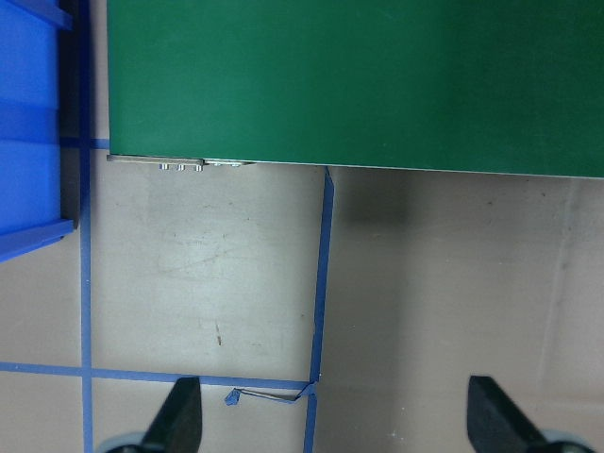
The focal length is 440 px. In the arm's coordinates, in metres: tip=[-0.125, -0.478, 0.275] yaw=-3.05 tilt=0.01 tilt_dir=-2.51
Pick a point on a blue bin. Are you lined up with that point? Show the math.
Blue bin: at (32, 224)
Going straight down, the gripper lands at: (316, 254)
Error right in the image ≈ -0.250 m
Error up in the image ≈ 0.043 m
Image right, in the arm's axes = (cos(yaw), sin(yaw)) = (cos(-3.05), sin(-3.05)) = (-0.996, -0.091)
Image up, in the arm's axes = (-sin(yaw), cos(yaw)) = (0.091, -0.996)
Move = error right × image right + error up × image up = -0.250 × (-0.996, -0.091) + 0.043 × (0.091, -0.996) = (0.253, -0.020) m
Target = tip + move = (-0.125, -0.478) + (0.253, -0.020) = (0.128, -0.498) m
Distance to move = √(0.253² + (-0.020)²) = 0.254 m
Lined up (within 0.02 m)? 0.254 ≥ 0.02, so no
